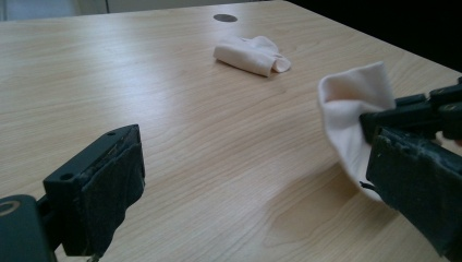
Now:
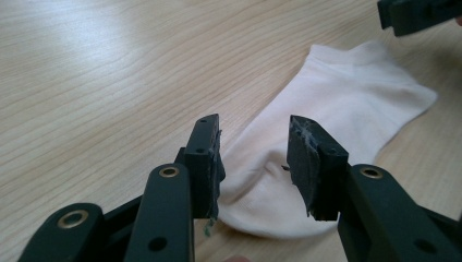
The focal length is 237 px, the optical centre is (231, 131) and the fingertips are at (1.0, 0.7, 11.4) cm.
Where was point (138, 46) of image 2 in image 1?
[174, 126]
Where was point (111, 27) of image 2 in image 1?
[157, 109]
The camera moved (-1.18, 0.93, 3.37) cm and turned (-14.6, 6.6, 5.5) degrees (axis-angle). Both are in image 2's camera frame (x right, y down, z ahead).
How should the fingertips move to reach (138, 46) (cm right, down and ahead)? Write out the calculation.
Match in image 1: (174, 126)
Lens distortion: small
Corrected for the turn = (174, 126) rotated by (14.6, -6.6, -5.5) degrees = (138, 70)
Disparity in y = 70 − 46 = 24 px
Pixels from centre = 70 − 131 = -61 px
Depth = (focal length × move down − pixels from centre × move ahead) / disparity = (237 × 0.93 − (-61) × 3.37) / 24 = (220.41 − (-205.57)) / 24 = 425.98 / 24 = 17.7 cm
Right of the camera = (x − centre x) × depth / focal length = (138 − 231) × 17.7 / 237 = -6.9 cm
Down from the camera = (y − centre y) × depth / focal length = (46 − 131) × 17.7 / 237 = -6.3 cm
From the fingertips = (right, down, depth) − fingertips = (-6.9, -6.3, 17.7) − (1.0, 0.7, 11.4) = (-7.9, -7.0, 6.3) cm
If I closed now, would that point be between the fingertips? no
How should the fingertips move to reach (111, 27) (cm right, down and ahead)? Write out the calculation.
Match in image 1: (157, 109)
Lens distortion: small
Corrected for the turn = (157, 109) rotated by (14.6, -6.6, -5.5) degrees = (115, 52)
Disparity in y = 52 − 27 = 25 px
Pixels from centre = 52 − 131 = -79 px
Depth = (focal length × move down − pixels from centre × move ahead) / disparity = (237 × 0.93 − (-79) × 3.37) / 25 = (220.41 − (-266.23)) / 25 = 486.64 / 25 = 19.5 cm
Right of the camera = (x − centre x) × depth / focal length = (111 − 231) × 19.5 / 237 = -9.9 cm
Down from the camera = (y − centre y) × depth / focal length = (27 − 131) × 19.5 / 237 = -8.6 cm
From the fingertips = (right, down, depth) − fingertips = (-9.9, -8.6, 19.5) − (1.0, 0.7, 11.4) = (-10.9, -9.3, 8.1) cm
If I closed now, would that point be between the fingertips? no
